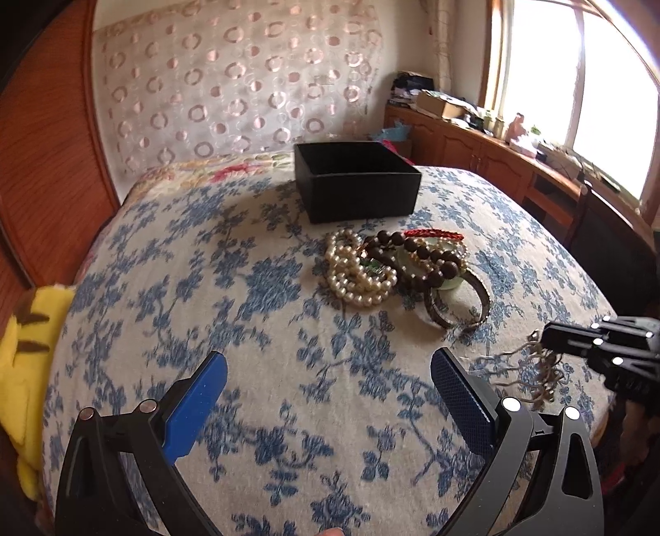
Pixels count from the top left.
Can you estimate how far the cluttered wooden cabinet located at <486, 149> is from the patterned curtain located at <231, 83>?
183.8 centimeters.
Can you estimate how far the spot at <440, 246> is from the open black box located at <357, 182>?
10.5 centimeters.
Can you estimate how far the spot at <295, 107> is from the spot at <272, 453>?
220.1 centimeters.
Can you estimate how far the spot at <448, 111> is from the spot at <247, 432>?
196.7 centimeters.
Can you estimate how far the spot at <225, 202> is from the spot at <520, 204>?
141.1 centimeters.
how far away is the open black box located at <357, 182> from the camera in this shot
24.3 centimeters.
